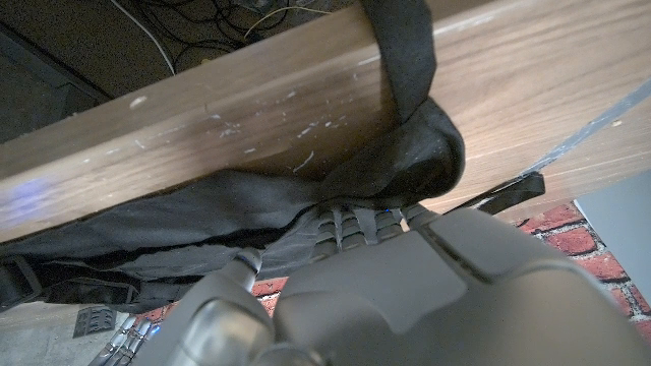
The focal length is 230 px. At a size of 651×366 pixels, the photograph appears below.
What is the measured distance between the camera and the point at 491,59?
9.0 centimetres

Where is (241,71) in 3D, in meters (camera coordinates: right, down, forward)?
(-0.030, -0.042, 0.087)

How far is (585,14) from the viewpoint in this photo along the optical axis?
0.261 ft

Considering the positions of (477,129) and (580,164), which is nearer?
(477,129)

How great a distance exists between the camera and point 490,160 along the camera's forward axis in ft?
0.590

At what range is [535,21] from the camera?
7.9cm

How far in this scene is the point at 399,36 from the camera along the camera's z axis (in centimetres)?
7.7

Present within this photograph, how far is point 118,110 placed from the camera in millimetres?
96

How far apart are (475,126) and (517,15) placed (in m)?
0.064

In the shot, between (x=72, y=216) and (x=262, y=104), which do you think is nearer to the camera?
(x=262, y=104)

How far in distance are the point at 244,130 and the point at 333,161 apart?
0.174 ft

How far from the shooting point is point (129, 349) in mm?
421

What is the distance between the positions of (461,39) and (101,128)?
14.5 cm

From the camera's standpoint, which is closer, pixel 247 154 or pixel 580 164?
pixel 247 154

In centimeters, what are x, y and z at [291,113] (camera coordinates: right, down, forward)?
(-1.2, -3.0, 9.6)

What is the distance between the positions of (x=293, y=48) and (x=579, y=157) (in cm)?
28.4

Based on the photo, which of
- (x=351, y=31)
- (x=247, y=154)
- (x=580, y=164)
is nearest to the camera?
(x=351, y=31)

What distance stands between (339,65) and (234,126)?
4.9 cm

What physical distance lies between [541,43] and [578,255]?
81.0 cm

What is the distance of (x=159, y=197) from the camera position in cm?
12.3

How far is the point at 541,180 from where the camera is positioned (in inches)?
8.81

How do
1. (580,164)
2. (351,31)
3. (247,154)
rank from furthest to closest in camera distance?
(580,164) > (247,154) > (351,31)

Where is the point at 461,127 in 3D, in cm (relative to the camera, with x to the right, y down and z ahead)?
(8.0, -3.2, 12.9)
